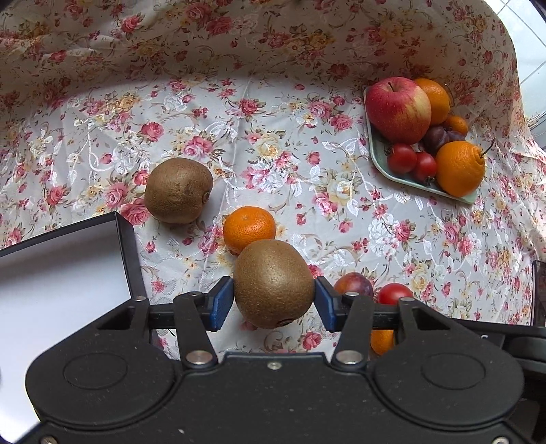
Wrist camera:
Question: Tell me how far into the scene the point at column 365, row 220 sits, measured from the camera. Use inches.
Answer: It's 9.2in away.

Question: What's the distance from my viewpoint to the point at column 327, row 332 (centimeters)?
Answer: It's roughly 19.7cm from the lens.

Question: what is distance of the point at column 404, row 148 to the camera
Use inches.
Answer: 9.2in, roughly.

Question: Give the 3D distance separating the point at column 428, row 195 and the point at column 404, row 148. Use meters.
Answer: Looks like 0.070m.

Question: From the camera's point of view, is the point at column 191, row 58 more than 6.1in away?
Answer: Yes

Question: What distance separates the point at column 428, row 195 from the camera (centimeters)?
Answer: Around 26.0cm.

